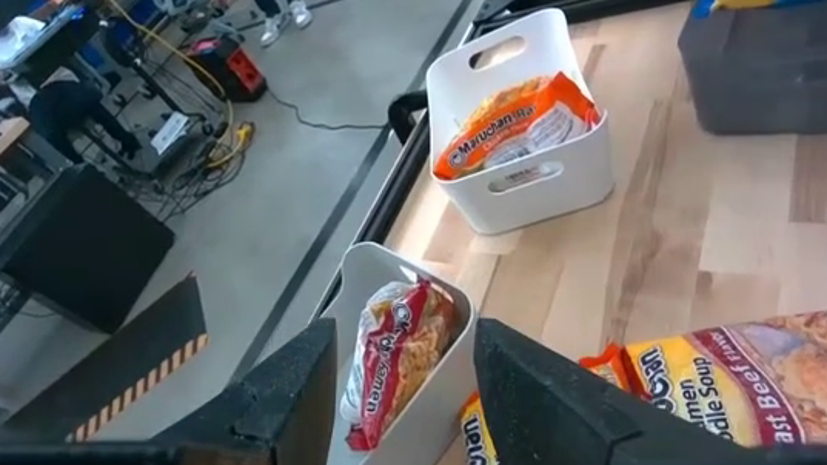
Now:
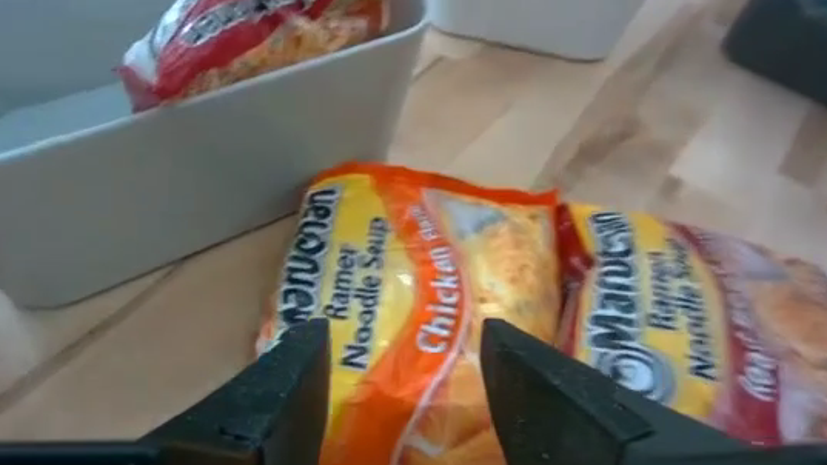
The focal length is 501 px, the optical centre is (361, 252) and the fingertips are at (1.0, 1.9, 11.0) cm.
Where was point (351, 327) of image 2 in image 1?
out of view
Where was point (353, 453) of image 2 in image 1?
out of view
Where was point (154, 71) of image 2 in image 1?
[362, 439]
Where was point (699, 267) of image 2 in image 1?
[722, 374]
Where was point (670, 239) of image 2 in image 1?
[697, 358]
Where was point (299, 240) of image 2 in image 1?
[471, 463]
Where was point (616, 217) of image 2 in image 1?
[655, 356]
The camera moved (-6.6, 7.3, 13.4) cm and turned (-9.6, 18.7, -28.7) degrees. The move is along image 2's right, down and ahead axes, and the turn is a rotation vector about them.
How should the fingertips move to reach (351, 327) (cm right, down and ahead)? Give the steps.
Match in image 1: out of view, so can't triangulate
Estimated depth ≈ 15.5 cm
Right of the camera = (x − centre x) × depth / focal length = (351 − 361) × 15.5 / 501 = -0.3 cm
Down from the camera = (y − centre y) × depth / focal length = (327 − 252) × 15.5 / 501 = 2.3 cm
From the fingertips = (right, down, depth) − fingertips = (-0.3, 2.3, 15.5) − (1.0, 1.9, 11.0) = (-1.3, 0.4, 4.5) cm
Is that point where the fingertips would close? no
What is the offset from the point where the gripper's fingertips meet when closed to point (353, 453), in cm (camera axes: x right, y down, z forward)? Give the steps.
Match in image 1: out of view, so can't triangulate
Estimated depth ≈ 14.5 cm
Right of the camera = (x − centre x) × depth / focal length = (353 − 361) × 14.5 / 501 = -0.2 cm
Down from the camera = (y − centre y) × depth / focal length = (453 − 252) × 14.5 / 501 = 5.8 cm
From the fingertips = (right, down, depth) − fingertips = (-0.2, 5.8, 14.5) − (1.0, 1.9, 11.0) = (-1.2, 3.9, 3.5) cm
Is that point where the fingertips would close? no
